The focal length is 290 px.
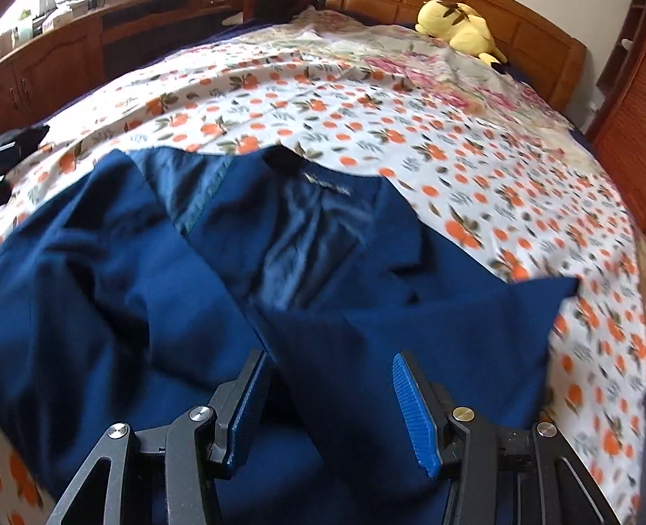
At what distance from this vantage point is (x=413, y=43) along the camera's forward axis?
1.063 meters

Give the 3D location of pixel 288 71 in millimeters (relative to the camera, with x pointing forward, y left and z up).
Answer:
(555, 80, 428)

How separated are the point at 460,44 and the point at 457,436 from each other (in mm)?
1561

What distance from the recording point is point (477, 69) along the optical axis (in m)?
1.012

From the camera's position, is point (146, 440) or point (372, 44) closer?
point (146, 440)

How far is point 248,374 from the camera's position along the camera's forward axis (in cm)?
9.2

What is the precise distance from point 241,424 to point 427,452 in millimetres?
52

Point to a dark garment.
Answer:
(190, 299)

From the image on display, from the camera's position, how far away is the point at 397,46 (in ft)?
3.462

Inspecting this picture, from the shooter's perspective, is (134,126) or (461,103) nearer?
(134,126)

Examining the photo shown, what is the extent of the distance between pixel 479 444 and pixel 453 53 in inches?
59.82

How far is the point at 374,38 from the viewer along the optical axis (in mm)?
1037

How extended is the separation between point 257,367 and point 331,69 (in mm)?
701

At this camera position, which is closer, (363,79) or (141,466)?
(141,466)

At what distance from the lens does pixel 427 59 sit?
1057 millimetres

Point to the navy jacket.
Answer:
(153, 292)

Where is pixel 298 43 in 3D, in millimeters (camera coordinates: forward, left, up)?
(761, 87, 720)

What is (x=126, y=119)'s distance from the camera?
0.388m

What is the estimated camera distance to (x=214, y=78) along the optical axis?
47.5cm
